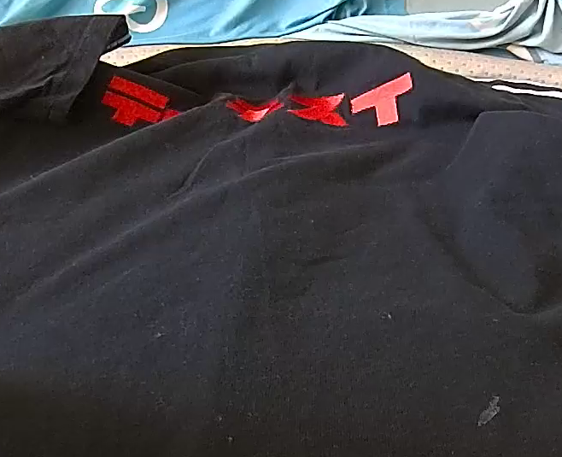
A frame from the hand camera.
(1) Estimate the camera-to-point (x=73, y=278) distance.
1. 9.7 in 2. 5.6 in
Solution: 1. 9.7 in
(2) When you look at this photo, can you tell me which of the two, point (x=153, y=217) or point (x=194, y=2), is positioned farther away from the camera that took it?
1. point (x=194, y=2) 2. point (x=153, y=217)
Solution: 1. point (x=194, y=2)
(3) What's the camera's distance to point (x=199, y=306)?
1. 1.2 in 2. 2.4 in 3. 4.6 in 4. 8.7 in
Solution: 4. 8.7 in
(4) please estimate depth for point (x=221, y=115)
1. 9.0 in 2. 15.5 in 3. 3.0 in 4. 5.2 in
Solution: 2. 15.5 in
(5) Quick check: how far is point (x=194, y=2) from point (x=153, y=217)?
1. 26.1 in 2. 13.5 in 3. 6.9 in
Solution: 2. 13.5 in
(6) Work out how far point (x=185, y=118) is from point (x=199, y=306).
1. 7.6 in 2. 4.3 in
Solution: 1. 7.6 in
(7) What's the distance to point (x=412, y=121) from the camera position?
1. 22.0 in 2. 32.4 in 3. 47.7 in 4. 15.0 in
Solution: 4. 15.0 in
